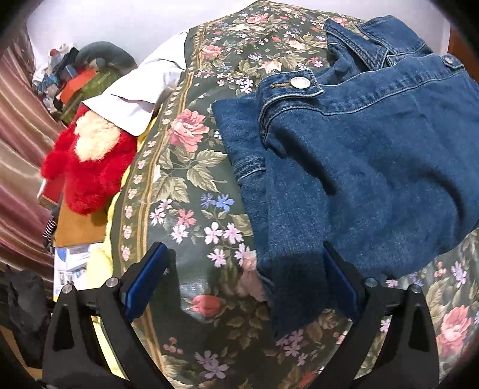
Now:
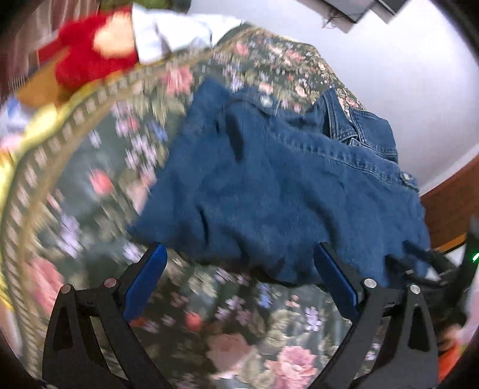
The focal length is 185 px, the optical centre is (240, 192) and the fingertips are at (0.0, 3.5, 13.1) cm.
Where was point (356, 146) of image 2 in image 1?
[397, 62]
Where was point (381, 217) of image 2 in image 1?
[464, 122]
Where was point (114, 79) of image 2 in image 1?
[126, 177]
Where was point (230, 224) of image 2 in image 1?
[366, 265]
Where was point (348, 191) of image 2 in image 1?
[430, 119]
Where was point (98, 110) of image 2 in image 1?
[136, 230]
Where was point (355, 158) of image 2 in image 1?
[409, 76]
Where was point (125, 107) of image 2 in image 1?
[162, 205]
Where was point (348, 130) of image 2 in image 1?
[379, 50]
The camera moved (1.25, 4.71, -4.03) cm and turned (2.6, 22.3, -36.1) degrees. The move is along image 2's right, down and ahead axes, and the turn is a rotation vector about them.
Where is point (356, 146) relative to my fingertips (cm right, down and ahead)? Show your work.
In image 1: (397, 62)
Lens distortion: too large to triangulate
Depth ≈ 24.4 cm
Right of the camera ≈ 18.4 cm
Down from the camera ≈ -7.3 cm
Offset = (right, down, depth) − fingertips = (18.4, -7.3, 24.4) − (0.0, 3.5, 13.1) = (18.4, -10.8, 11.3) cm
Between the fingers? no
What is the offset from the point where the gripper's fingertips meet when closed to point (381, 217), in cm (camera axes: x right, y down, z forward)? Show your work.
In image 1: (464, 122)
Lens distortion: too large to triangulate
Depth ≈ 21.6 cm
Right of the camera ≈ 21.3 cm
Down from the camera ≈ 3.7 cm
Offset = (right, down, depth) − fingertips = (21.3, 3.7, 21.6) − (0.0, 3.5, 13.1) = (21.3, 0.2, 8.5) cm
Between the fingers? no
